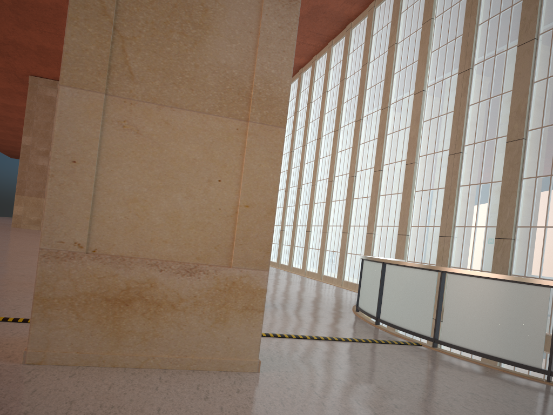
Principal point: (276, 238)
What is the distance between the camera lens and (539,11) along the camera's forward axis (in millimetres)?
16615

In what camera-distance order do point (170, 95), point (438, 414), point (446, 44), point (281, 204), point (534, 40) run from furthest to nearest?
point (281, 204) → point (446, 44) → point (534, 40) → point (170, 95) → point (438, 414)

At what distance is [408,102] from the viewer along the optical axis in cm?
2438

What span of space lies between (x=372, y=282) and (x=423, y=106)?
13063 mm

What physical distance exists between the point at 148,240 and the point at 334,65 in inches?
1254

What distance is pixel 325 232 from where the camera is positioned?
32542mm

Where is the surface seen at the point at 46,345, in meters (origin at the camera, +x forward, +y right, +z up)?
(6.05, -2.92, -1.34)

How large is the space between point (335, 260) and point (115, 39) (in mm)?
25626

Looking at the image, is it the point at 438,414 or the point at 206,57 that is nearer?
the point at 438,414

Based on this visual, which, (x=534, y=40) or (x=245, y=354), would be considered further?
(x=534, y=40)

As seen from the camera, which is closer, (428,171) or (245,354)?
(245,354)

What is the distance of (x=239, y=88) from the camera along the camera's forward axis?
6.70 m

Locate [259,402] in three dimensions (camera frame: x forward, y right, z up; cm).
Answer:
(559, -20, -191)

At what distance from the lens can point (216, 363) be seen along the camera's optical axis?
665 centimetres

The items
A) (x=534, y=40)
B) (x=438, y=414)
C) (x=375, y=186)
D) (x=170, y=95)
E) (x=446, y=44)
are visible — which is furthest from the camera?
(x=375, y=186)

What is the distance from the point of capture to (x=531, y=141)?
53.8 feet

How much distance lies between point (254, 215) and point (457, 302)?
5.37 m

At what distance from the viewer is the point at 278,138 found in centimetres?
685

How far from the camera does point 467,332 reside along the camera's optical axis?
31.5 ft

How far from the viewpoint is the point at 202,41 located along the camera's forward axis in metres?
6.53

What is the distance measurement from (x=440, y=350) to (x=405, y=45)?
20.2 metres

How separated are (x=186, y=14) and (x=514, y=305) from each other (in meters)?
7.48

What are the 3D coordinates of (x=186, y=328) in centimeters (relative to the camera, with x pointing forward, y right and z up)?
(655, -123, -122)
